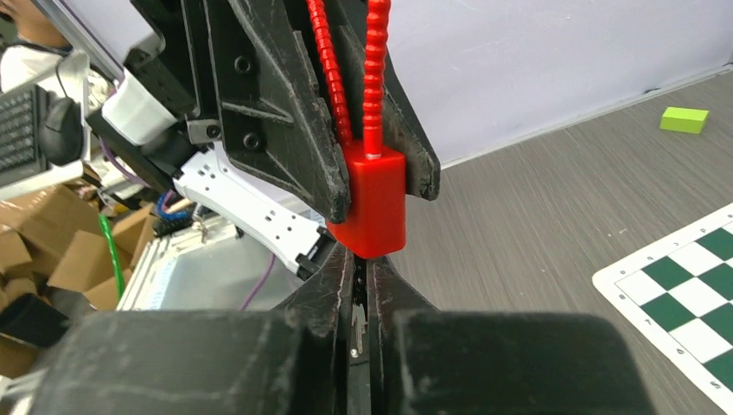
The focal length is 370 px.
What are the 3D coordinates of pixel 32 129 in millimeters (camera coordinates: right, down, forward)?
(-519, -123, 571)

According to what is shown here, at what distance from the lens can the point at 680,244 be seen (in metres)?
0.459

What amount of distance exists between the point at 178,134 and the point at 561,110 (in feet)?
2.245

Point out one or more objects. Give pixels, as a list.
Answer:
- thin metal key (360, 327)

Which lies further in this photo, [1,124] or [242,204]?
[1,124]

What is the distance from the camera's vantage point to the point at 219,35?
137 millimetres

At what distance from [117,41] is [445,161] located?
0.619 meters

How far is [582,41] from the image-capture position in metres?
0.645

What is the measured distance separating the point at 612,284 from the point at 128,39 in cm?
77.5

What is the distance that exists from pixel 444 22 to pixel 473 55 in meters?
0.080

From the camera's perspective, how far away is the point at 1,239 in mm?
2173

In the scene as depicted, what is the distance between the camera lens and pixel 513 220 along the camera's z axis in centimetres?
57.7

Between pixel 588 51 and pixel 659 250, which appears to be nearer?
pixel 659 250

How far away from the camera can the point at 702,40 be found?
65.8 centimetres

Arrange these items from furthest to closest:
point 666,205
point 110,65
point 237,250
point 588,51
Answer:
point 237,250
point 588,51
point 110,65
point 666,205

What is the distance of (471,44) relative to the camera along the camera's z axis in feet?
2.082

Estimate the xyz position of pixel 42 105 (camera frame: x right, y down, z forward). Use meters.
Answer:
(-0.506, -0.160, 0.575)

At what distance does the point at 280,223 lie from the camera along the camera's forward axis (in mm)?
477
